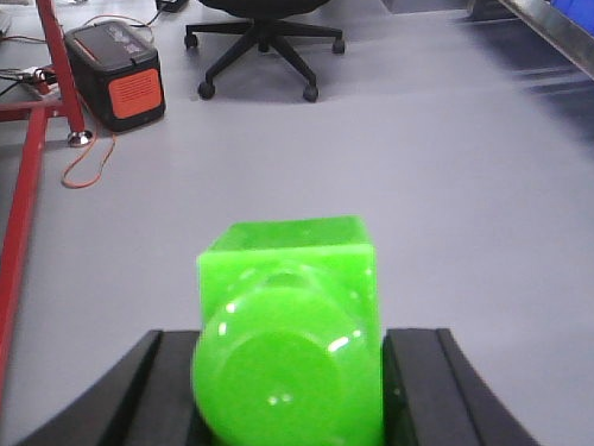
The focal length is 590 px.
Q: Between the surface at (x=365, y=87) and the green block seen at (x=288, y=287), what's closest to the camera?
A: the green block seen at (x=288, y=287)
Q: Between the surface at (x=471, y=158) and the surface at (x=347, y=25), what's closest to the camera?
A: the surface at (x=471, y=158)
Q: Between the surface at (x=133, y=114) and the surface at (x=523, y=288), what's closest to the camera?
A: the surface at (x=523, y=288)
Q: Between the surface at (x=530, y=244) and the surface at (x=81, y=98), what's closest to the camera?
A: the surface at (x=530, y=244)
